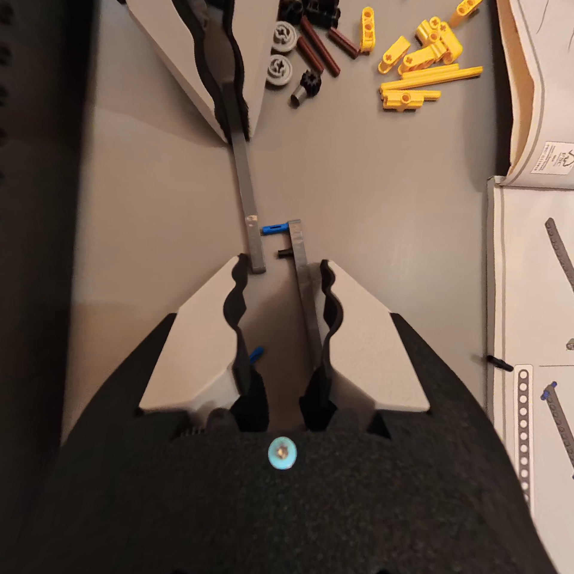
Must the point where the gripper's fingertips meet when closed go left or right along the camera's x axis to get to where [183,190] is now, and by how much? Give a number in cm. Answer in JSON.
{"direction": "left", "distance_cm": 6.4}

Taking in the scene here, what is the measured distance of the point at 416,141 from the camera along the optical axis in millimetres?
162

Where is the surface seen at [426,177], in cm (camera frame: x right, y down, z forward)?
(9.4, -7.4, 16.2)

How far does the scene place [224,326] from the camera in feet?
0.282

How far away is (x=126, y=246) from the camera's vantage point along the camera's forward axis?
0.148 metres

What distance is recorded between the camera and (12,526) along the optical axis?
0.126m

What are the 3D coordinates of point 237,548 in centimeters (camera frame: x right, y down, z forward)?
(-0.8, 4.2, 3.8)

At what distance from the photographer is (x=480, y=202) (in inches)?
6.48

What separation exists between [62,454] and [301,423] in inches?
5.00

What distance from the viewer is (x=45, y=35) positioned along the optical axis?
13.0cm

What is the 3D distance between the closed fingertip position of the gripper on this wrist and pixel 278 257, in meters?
0.007

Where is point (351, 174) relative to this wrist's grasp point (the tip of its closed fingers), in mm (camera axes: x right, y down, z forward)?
(43, -59, 7)

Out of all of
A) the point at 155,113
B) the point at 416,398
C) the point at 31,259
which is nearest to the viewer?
the point at 416,398

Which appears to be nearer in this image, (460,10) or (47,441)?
(47,441)

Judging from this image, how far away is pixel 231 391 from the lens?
0.231ft

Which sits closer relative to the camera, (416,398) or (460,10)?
(416,398)

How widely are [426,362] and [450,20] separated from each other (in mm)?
231

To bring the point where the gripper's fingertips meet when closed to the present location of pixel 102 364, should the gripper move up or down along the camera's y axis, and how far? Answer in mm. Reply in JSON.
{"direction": "down", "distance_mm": 62}

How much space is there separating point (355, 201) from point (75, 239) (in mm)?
176

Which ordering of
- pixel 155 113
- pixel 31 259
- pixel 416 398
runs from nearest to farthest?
1. pixel 416 398
2. pixel 31 259
3. pixel 155 113

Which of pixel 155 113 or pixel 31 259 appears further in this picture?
pixel 155 113

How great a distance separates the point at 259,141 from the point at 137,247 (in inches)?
4.01

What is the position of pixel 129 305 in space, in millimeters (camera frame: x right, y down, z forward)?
(-96, 12, 148)

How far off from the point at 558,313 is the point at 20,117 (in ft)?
1.123

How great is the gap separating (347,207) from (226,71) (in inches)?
4.56

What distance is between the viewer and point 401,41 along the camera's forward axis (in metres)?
0.154

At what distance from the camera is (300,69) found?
0.517 feet
